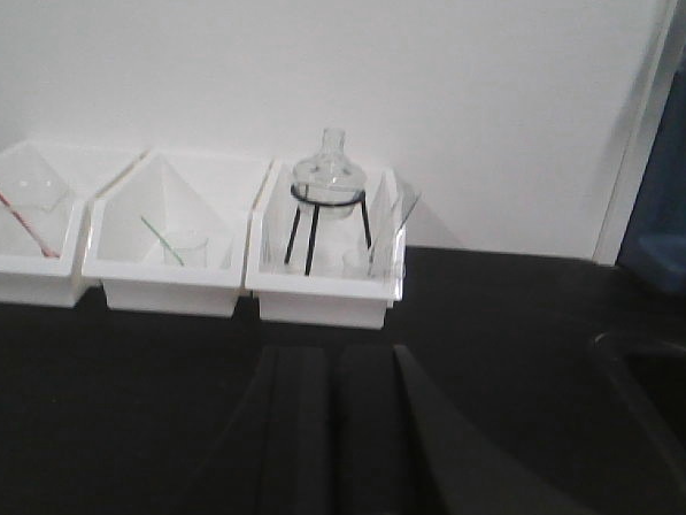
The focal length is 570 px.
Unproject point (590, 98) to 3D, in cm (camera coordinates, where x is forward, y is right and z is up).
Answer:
(70.3, 30.4, 19.7)

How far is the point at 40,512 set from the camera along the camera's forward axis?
1.251ft

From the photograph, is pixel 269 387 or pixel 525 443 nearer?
pixel 269 387

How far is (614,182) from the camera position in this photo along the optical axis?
0.750m

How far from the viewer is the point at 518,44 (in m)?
0.673

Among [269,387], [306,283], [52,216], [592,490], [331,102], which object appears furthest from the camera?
[331,102]

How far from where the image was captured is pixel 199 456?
43.3cm

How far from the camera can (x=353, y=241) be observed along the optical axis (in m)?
0.744

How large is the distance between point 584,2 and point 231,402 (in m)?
0.583

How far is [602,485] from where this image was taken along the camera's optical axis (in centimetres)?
44.5

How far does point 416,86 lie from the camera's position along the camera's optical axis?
0.695 metres

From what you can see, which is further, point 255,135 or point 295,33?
point 255,135

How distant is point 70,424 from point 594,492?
405mm

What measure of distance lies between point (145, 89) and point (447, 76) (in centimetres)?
37.2

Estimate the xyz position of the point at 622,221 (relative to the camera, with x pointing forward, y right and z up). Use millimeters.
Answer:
(762, 369, 48)

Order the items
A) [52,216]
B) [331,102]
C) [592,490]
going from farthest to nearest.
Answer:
1. [331,102]
2. [52,216]
3. [592,490]

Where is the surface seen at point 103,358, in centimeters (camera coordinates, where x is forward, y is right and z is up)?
(52.4, -21.9, -9.2)

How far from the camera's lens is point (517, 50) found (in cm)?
67.6

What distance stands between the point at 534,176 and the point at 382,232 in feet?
0.850

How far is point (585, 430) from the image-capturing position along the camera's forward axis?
49.9cm

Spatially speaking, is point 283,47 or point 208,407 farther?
point 283,47

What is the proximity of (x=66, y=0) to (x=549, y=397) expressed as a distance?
0.676 metres

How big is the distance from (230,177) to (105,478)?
41.9 centimetres
